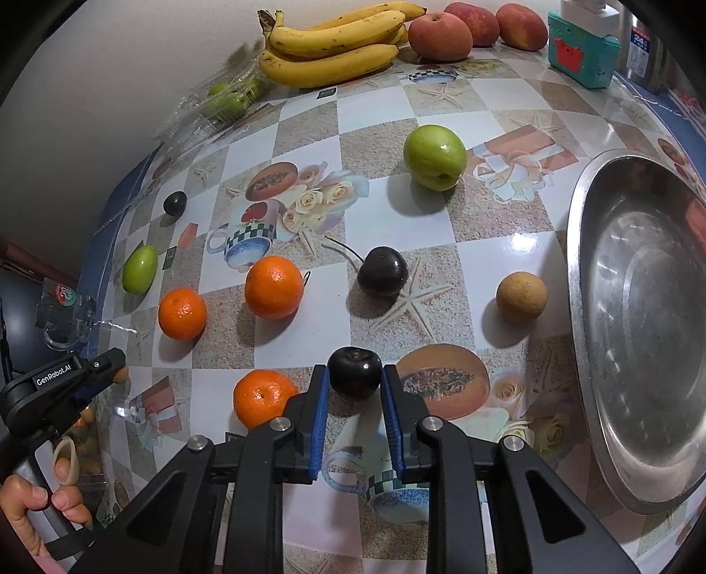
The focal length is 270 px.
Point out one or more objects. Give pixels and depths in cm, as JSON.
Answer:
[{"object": "brown fruit", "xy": [521, 297], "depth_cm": 10.7}, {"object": "green apple", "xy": [435, 157], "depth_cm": 13.0}, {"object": "smaller green fruit", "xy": [140, 268], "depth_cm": 21.4}, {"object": "stemmed dark cherry", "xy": [381, 270], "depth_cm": 13.6}, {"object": "steel bowl", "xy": [582, 264], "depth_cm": 9.4}]

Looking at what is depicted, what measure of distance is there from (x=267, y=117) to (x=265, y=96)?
0.276ft

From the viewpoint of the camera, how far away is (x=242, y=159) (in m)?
0.238

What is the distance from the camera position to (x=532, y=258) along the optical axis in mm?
129

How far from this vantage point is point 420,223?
0.157 m

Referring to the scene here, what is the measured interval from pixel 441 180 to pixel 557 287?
9.1 cm

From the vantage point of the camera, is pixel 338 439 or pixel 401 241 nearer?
pixel 338 439

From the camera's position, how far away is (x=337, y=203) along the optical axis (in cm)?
18.0

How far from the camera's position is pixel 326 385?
0.110 metres

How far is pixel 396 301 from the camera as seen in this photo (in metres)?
0.149

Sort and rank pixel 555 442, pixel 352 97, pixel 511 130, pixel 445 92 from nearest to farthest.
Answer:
1. pixel 555 442
2. pixel 511 130
3. pixel 445 92
4. pixel 352 97

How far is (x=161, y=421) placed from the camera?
0.595 feet

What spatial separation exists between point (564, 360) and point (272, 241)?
20.4 cm

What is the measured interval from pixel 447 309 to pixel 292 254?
0.354 ft

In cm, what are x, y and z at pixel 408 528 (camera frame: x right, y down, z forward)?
(3.1, 12.3, 10.8)

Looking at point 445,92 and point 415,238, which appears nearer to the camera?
point 415,238

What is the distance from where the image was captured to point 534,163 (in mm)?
141

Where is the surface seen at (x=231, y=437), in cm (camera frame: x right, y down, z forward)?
(-8.2, 9.1, 15.6)
